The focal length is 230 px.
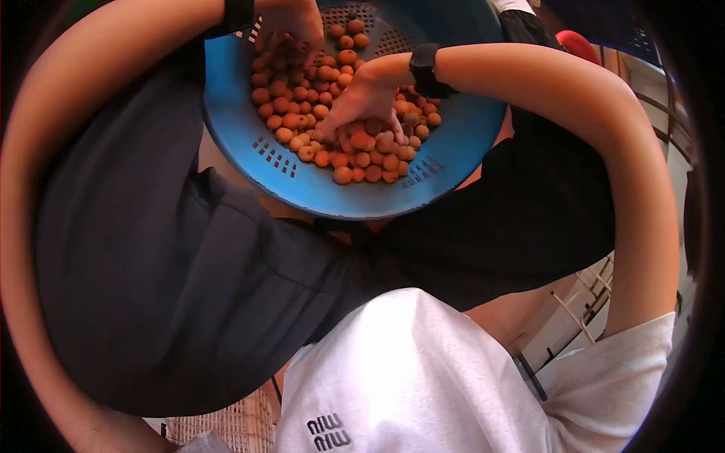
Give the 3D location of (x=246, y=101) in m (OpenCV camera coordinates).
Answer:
(-0.124, -0.151, 0.236)

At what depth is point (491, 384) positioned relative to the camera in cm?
10.9

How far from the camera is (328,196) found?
286mm

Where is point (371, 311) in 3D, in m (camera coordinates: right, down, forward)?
(0.020, 0.071, 0.182)

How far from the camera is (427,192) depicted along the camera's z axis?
11.39 inches

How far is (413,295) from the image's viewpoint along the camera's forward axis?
204 millimetres

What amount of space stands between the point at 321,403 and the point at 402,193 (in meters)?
0.257

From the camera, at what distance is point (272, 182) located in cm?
24.2

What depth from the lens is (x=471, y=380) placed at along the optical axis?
115 mm

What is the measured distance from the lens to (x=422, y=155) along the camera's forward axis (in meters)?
0.323

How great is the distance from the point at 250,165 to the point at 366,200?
0.491 feet

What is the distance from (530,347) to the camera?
5.063 feet

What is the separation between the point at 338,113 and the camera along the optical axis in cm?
23.6

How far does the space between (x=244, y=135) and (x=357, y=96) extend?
132mm

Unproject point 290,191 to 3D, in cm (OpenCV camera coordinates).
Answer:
(-6.4, -3.8, 25.4)
